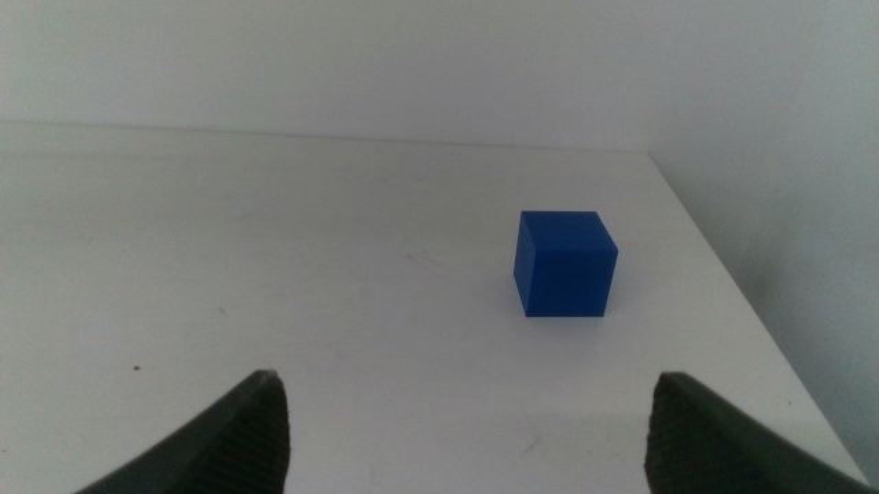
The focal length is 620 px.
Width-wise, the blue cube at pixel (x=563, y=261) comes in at 6.6 cm.
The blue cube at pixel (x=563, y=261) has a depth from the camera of 38.0 cm.
